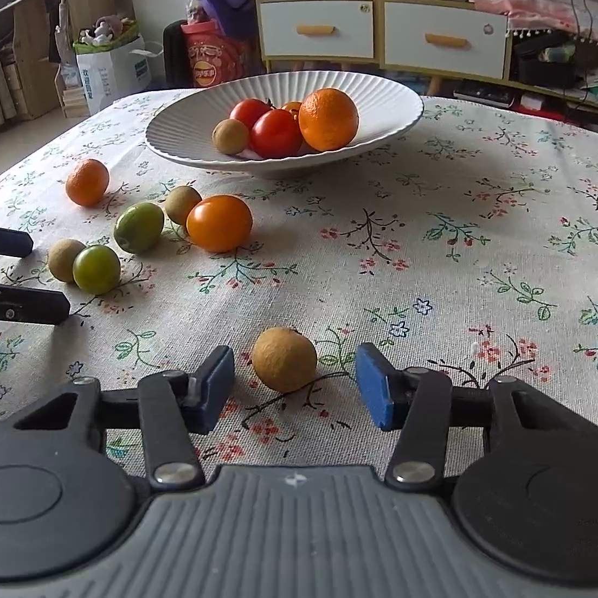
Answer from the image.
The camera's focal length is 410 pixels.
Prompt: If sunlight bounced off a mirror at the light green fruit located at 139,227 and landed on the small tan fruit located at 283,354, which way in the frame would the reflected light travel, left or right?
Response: right

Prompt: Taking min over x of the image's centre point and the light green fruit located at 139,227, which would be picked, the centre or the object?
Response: the object

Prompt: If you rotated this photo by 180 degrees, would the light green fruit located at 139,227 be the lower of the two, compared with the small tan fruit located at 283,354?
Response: yes

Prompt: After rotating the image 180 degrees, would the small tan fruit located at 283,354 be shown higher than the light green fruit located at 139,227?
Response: yes

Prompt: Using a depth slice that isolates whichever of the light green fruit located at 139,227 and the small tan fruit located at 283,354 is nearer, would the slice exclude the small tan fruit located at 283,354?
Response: no

